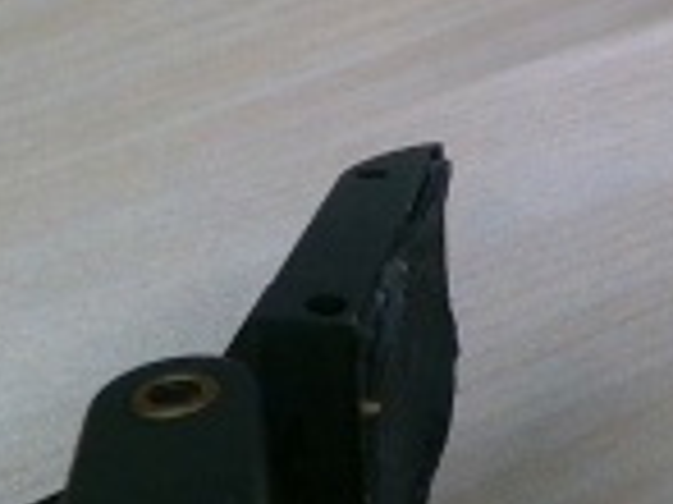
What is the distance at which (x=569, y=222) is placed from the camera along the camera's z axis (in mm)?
146

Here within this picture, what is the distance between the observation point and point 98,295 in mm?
146

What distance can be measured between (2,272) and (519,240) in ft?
0.231

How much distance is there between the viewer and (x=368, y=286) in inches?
3.09

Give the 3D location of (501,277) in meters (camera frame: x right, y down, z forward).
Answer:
(0.024, 0.004, 0.143)

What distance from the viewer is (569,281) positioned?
0.142 metres

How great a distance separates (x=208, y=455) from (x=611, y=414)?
0.264 ft

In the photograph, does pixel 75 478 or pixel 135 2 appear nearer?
pixel 75 478

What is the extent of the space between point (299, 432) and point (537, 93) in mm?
95

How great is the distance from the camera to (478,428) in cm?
13.4

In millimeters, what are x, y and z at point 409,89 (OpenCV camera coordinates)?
(12, -26, 158)

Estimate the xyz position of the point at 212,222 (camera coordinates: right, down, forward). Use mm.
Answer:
(-16, -4, 150)

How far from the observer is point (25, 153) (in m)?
0.156

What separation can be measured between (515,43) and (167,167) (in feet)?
0.189

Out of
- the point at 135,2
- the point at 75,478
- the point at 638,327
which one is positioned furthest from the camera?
the point at 135,2

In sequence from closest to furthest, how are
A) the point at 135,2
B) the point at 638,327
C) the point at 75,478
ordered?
the point at 75,478 < the point at 638,327 < the point at 135,2

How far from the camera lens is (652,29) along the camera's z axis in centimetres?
16.2

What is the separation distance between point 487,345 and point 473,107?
0.131ft

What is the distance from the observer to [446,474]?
13.1cm

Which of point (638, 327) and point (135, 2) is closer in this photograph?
point (638, 327)

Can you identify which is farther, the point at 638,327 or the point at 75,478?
the point at 638,327

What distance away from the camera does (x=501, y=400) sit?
135 mm

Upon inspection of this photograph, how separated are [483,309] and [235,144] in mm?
45
